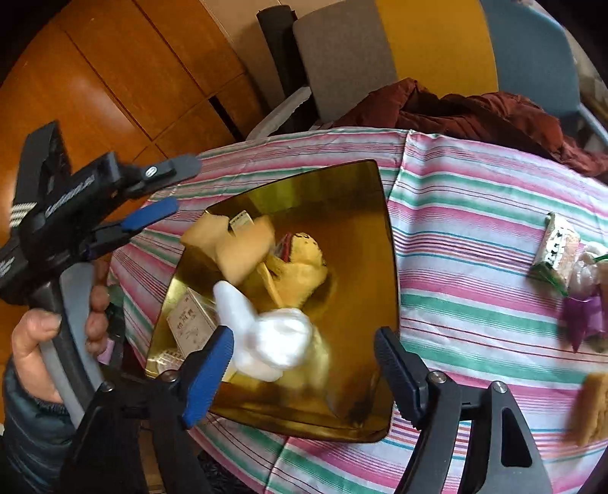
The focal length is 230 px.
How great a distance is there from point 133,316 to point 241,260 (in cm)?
34.8

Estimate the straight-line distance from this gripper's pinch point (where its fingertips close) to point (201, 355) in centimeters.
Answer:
6.1

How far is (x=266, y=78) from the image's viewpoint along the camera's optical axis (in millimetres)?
1053

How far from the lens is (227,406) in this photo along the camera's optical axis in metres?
0.199

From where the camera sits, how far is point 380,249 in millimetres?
243

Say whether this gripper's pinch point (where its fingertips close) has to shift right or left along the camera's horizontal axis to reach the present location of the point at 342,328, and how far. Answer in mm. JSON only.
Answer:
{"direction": "right", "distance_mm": 37}

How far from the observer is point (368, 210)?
10.87 inches

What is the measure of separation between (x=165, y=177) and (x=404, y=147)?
343 mm

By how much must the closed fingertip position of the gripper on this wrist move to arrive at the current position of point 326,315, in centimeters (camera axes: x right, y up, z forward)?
(2.2, -1.3, 10.1)

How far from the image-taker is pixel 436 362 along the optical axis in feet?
0.530

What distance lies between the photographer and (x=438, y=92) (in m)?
0.542

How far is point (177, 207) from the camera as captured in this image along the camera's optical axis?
203 millimetres

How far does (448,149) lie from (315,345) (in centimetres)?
34.0

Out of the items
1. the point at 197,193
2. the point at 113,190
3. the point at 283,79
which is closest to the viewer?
the point at 113,190

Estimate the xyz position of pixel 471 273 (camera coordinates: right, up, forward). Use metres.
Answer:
(0.165, -0.007, 0.186)

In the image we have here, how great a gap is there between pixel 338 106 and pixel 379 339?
99.3 cm

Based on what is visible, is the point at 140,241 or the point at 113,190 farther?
the point at 140,241

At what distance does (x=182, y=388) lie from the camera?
6.6 cm

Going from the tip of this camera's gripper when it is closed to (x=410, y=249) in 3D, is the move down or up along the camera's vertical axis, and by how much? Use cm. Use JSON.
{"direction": "up", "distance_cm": 5.5}

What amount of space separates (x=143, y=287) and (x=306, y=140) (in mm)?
475

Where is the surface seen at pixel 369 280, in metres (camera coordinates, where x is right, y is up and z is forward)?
(0.067, -0.015, 0.229)

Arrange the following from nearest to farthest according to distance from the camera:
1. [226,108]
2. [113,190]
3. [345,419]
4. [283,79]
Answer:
[113,190], [345,419], [283,79], [226,108]

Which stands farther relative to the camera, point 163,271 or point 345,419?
point 163,271

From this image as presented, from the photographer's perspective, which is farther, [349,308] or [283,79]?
[283,79]

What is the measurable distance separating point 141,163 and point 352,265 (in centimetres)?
97.2

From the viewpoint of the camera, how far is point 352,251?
0.256 metres

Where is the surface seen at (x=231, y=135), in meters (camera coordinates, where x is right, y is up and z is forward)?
(-0.385, 0.708, 1.088)
